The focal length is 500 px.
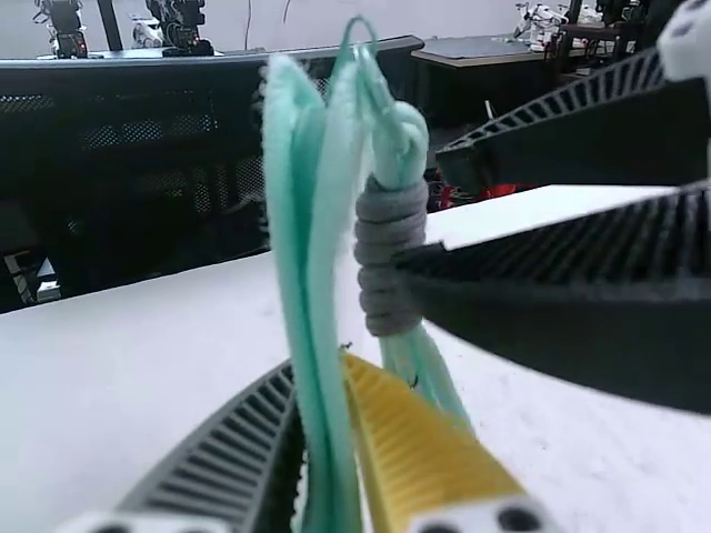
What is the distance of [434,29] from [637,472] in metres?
2.412

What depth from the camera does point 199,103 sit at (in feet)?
1.656

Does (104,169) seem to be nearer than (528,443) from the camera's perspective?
No

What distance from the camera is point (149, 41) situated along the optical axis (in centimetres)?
136.4

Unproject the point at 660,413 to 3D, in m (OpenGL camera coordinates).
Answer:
(0.191, -0.091, -0.315)

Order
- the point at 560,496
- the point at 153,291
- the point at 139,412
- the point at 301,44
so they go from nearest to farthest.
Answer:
the point at 560,496
the point at 139,412
the point at 153,291
the point at 301,44

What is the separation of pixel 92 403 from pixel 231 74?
324mm

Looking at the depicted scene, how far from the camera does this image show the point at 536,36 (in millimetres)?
2023

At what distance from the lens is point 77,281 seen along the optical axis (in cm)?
61.9

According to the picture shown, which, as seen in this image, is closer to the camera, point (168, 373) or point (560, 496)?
point (560, 496)

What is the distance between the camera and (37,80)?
0.434m

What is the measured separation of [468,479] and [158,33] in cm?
148.4

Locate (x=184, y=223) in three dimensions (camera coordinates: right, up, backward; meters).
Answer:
(-0.209, 0.055, -0.610)

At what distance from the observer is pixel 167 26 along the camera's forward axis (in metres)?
1.111

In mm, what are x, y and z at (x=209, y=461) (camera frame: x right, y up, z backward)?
(-27, -36, -94)

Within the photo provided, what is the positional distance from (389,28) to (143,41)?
1194mm

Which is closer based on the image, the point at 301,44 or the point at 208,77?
the point at 208,77

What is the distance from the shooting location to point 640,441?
29.8 centimetres

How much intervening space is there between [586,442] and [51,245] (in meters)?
0.582

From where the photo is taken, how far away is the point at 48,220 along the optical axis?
560mm

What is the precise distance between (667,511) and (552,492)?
0.057 metres

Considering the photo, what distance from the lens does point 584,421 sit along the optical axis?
1.025 feet

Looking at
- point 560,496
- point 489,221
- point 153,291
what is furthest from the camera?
point 489,221
